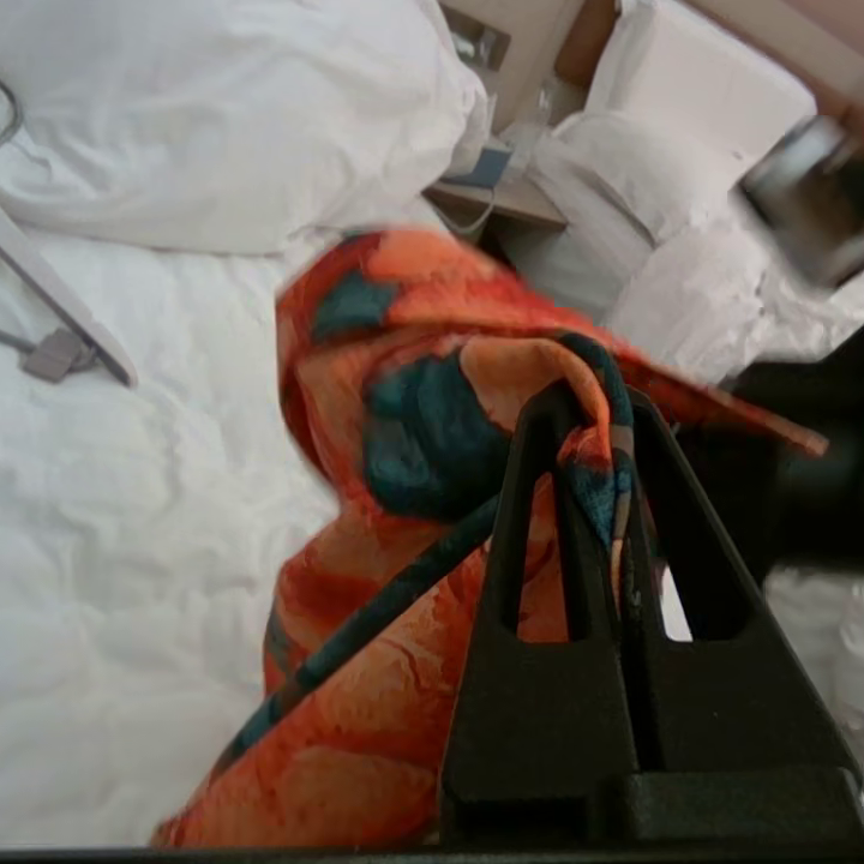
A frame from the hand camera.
| true width of the pillow at pixel (667, 178) (metres) | 0.18 |
